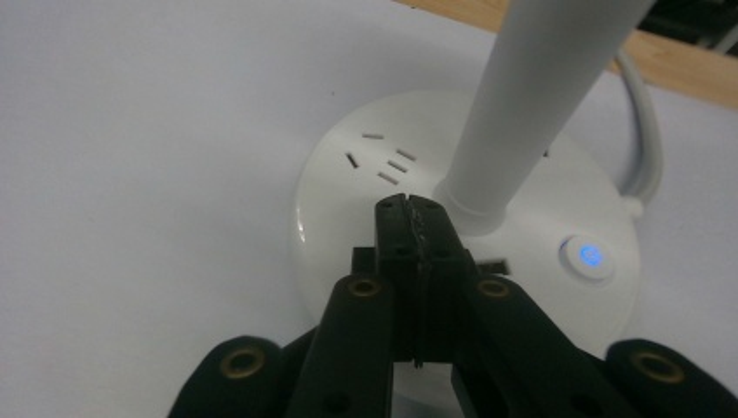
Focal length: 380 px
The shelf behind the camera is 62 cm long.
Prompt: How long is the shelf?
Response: The shelf is 62 cm long.

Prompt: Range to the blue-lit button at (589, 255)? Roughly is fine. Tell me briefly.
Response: It's 119 mm away.

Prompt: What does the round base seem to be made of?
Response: It seems to be made of glossy plastic.

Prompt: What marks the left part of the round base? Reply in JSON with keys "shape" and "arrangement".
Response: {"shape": "short thin bars", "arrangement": "scattered cluster"}

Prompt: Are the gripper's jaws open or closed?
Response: The gripper's jaws are closed.

